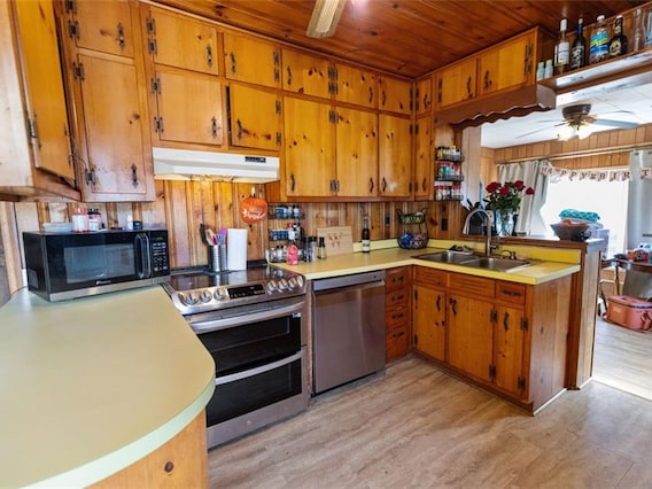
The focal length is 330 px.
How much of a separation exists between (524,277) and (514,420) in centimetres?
97

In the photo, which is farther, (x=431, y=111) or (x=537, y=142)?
(x=537, y=142)

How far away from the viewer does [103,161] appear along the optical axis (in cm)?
195

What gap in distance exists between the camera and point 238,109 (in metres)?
2.33

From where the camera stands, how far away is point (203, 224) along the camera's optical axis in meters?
2.52

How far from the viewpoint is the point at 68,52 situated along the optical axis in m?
1.82

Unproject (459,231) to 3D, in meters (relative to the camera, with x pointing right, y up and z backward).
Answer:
(1.36, 0.13, -3.26)

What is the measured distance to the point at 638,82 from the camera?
80.9 inches

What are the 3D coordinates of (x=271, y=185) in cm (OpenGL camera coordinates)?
(-43, 48, -266)

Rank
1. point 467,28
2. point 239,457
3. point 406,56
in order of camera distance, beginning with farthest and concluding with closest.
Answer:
point 406,56 → point 467,28 → point 239,457

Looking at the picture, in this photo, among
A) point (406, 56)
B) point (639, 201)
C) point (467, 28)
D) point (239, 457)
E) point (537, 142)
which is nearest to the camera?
point (239, 457)

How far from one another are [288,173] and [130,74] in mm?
1146

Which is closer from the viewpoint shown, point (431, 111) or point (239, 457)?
point (239, 457)

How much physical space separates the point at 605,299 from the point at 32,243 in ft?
18.9

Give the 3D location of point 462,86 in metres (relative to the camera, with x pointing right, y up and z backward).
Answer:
(1.20, 1.38, -2.81)

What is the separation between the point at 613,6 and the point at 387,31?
1.41 m

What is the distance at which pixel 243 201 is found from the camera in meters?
2.64

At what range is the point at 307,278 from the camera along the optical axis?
228 centimetres

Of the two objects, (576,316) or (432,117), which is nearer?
(576,316)

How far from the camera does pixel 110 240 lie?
1.83 m

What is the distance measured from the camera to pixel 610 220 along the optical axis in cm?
460

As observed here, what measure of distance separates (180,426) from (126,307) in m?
1.07

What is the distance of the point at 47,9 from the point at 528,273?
2.76 meters
